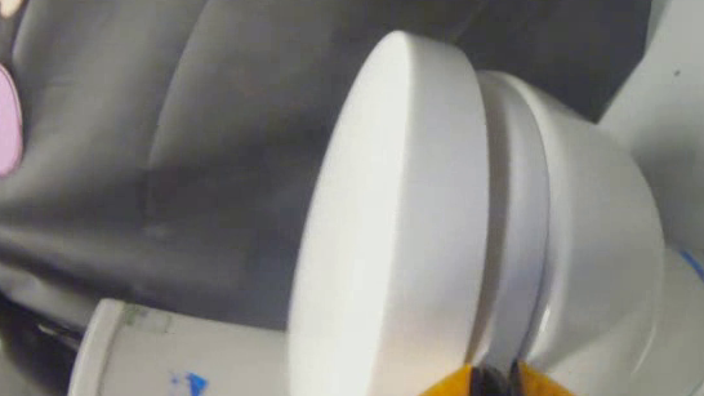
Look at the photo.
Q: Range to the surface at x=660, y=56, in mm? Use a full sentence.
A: Seen from the camera, the surface at x=660, y=56 lies at a depth of 514 mm.
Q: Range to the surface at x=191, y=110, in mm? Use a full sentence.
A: Seen from the camera, the surface at x=191, y=110 lies at a depth of 637 mm.
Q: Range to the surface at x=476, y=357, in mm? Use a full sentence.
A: Seen from the camera, the surface at x=476, y=357 lies at a depth of 130 mm.
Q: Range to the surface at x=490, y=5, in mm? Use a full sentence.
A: Seen from the camera, the surface at x=490, y=5 lies at a depth of 545 mm.
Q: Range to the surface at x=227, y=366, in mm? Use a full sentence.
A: Seen from the camera, the surface at x=227, y=366 lies at a depth of 472 mm.
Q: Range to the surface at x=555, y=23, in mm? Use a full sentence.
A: Seen from the camera, the surface at x=555, y=23 lies at a depth of 555 mm.
